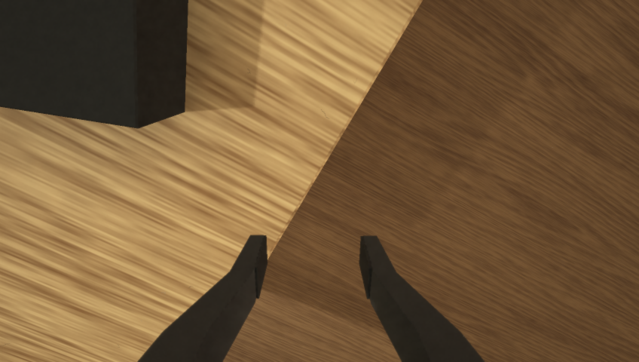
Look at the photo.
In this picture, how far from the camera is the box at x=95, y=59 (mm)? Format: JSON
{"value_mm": 127}
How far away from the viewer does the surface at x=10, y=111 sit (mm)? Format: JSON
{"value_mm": 186}
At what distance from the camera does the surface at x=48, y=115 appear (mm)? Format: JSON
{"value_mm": 186}
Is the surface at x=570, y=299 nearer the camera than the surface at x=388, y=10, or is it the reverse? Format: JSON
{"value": "surface at x=388, y=10"}
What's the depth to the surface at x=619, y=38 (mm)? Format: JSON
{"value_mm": 854}
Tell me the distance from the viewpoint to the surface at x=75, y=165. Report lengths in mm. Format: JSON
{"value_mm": 196}
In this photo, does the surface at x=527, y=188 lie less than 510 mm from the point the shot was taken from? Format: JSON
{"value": false}
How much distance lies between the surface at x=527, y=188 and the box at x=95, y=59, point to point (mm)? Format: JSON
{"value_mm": 1119}
